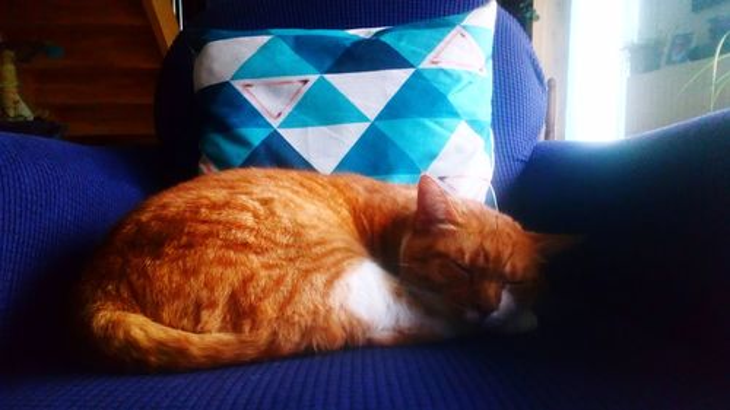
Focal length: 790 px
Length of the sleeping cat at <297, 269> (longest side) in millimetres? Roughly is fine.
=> 430 mm
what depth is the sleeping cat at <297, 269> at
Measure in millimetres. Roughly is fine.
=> 724 mm
